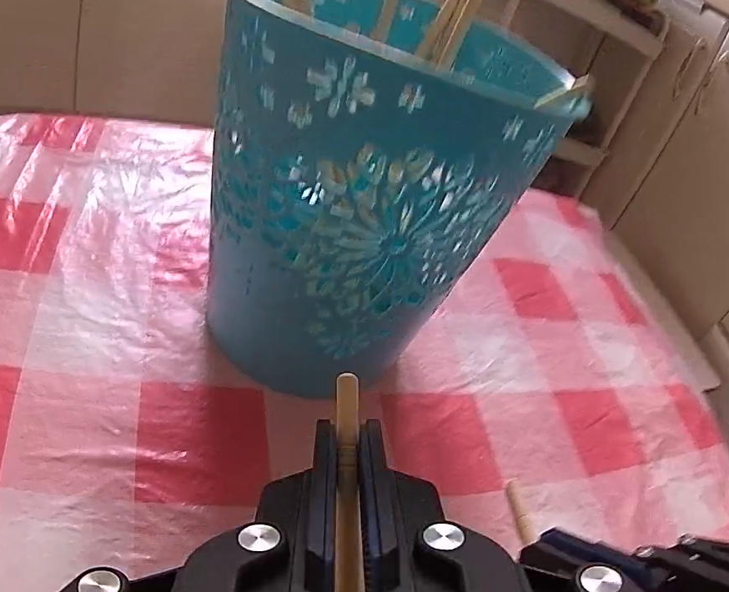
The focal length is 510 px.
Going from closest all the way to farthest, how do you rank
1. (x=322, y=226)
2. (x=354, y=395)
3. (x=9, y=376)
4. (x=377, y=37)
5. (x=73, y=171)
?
(x=354, y=395), (x=322, y=226), (x=9, y=376), (x=377, y=37), (x=73, y=171)

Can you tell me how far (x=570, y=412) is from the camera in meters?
0.275

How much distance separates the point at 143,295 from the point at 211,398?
6.7 centimetres

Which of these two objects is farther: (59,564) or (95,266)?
(95,266)

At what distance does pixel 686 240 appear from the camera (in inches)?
31.53

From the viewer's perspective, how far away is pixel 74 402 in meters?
0.184

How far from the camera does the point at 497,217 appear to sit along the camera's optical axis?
0.170m

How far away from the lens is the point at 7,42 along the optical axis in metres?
0.786

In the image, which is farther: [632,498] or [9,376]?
[632,498]

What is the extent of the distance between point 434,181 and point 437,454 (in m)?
0.138

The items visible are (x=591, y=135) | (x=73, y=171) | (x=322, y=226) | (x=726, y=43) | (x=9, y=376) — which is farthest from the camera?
(x=591, y=135)

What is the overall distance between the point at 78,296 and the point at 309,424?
0.126 meters

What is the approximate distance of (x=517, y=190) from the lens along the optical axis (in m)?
0.161

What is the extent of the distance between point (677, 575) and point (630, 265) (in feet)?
2.522

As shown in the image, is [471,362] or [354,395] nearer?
[354,395]

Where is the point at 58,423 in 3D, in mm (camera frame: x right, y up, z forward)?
(-122, -51, 175)

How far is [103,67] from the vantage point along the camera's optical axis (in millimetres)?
900

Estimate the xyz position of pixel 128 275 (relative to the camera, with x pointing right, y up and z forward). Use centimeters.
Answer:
(-11.9, 1.1, 24.1)

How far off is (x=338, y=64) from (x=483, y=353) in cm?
20.4

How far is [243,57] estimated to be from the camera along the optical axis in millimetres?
138

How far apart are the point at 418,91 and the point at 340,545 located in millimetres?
113

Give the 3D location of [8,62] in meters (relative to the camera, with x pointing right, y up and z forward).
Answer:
(-0.752, 0.509, 0.821)

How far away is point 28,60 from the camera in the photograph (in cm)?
83.4
